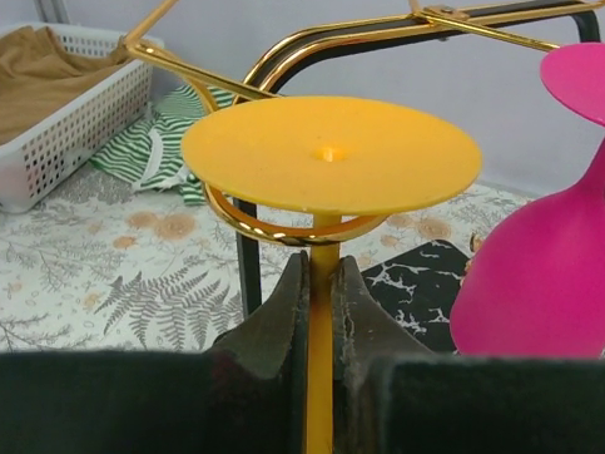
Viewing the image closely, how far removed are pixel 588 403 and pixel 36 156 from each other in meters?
0.591

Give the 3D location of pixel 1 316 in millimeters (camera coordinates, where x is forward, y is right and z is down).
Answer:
(456, -271, 81)

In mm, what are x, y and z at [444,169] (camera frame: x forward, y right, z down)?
(112, 33, -13)

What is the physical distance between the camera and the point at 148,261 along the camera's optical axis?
20.08 inches

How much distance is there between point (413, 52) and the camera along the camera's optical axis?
1.928 ft

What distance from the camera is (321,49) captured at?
0.732 ft

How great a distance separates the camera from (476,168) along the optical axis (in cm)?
11.2

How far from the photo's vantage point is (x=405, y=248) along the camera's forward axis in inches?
20.71

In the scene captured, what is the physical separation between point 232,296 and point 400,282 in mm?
159

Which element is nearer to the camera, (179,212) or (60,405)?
(60,405)

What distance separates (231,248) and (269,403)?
1.582ft

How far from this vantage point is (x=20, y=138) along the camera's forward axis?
1.619 ft

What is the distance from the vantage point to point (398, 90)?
628 mm

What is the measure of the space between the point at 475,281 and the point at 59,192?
517 millimetres

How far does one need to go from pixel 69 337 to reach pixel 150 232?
14.5 centimetres

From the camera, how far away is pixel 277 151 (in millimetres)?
120

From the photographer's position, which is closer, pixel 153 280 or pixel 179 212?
pixel 153 280

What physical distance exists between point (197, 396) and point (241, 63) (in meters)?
0.722

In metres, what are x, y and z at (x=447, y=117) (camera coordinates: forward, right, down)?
(0.619, 0.188, -0.142)

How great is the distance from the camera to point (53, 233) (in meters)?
0.542

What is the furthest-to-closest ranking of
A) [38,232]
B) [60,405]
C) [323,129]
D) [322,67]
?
[322,67]
[38,232]
[323,129]
[60,405]

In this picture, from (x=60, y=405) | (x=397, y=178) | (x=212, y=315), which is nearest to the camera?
(x=60, y=405)

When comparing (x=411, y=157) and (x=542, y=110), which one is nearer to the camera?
(x=411, y=157)
